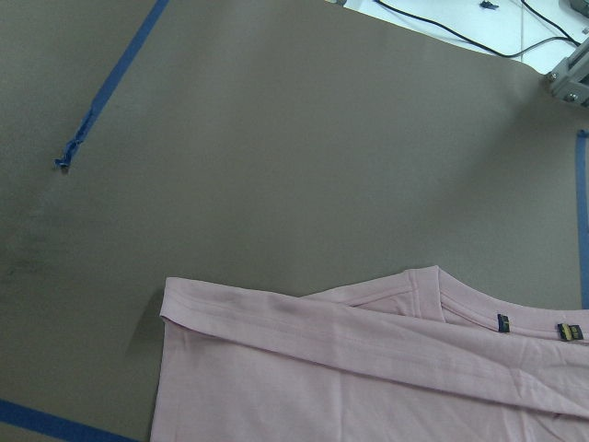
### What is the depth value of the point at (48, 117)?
31.1 cm or so.

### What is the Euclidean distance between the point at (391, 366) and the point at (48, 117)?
Close to 29.7 cm.

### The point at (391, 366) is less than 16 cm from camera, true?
nope

